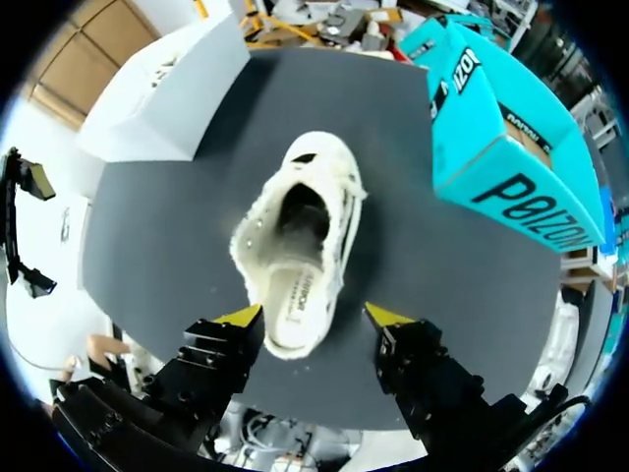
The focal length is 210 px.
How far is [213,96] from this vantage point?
0.938 ft

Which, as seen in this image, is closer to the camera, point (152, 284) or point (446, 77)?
point (446, 77)

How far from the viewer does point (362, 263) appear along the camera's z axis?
0.247m

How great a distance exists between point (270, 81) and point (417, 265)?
0.397 meters

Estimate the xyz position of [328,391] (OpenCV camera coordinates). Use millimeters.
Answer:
(19, 214, 221)

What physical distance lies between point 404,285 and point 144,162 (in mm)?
516

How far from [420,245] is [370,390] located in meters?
0.209

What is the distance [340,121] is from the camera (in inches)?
11.11

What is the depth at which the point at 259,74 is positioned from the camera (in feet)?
1.041

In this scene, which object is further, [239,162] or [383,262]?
[239,162]

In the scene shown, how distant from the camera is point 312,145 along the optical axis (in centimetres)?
21.8

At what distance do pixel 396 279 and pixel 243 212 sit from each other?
8.56 inches

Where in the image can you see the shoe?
[300, 237]

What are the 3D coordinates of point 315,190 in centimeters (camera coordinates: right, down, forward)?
(0.1, -3.9, 18.4)

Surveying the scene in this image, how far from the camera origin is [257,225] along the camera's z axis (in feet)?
0.573

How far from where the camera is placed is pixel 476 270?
230mm

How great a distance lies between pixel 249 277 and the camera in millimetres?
176

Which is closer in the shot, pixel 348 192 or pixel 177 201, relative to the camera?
pixel 348 192
